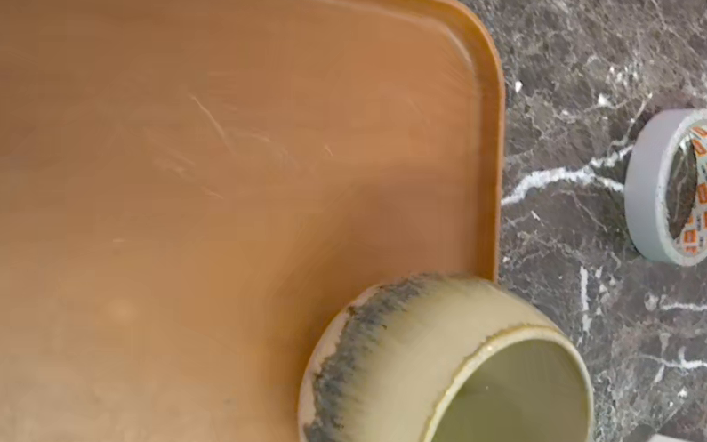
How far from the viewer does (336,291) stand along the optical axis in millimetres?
252

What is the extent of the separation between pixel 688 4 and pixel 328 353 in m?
0.314

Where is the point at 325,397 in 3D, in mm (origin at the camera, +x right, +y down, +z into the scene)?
(-8, 55, 200)

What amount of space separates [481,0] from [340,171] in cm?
10.3

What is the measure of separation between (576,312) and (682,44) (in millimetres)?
176

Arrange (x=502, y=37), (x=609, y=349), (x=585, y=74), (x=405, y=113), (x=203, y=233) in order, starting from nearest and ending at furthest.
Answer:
1. (x=203, y=233)
2. (x=405, y=113)
3. (x=502, y=37)
4. (x=585, y=74)
5. (x=609, y=349)

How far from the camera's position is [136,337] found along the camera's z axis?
0.220 meters

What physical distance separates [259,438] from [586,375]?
0.129 meters

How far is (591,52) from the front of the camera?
31.7 cm

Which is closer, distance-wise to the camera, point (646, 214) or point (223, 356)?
point (223, 356)

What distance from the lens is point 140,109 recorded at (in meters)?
0.215

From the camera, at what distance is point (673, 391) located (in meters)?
0.396

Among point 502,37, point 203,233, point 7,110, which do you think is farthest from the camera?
point 502,37

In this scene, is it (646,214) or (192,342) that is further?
(646,214)

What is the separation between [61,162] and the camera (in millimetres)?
207

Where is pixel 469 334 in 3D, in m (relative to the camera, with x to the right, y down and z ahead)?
(0.037, 0.034, 0.184)

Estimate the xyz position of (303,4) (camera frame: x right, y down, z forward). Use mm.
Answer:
(-15, -72, 236)

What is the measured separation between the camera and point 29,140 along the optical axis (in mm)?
203

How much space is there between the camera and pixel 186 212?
22.3 centimetres

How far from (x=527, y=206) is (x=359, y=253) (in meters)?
0.102

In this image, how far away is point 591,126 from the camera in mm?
323

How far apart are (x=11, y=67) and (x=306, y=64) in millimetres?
87

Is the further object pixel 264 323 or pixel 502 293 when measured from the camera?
pixel 264 323
